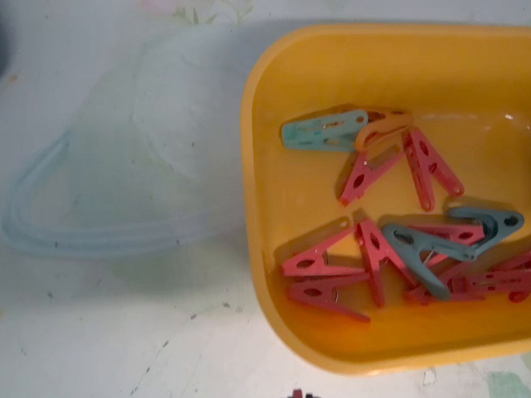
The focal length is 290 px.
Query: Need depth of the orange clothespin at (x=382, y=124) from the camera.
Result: 198 millimeters
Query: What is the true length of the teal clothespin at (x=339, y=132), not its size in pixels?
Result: 52 millimeters
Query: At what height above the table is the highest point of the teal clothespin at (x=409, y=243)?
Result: 21 millimeters
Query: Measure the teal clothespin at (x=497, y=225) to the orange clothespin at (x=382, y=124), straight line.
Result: 106 millimeters
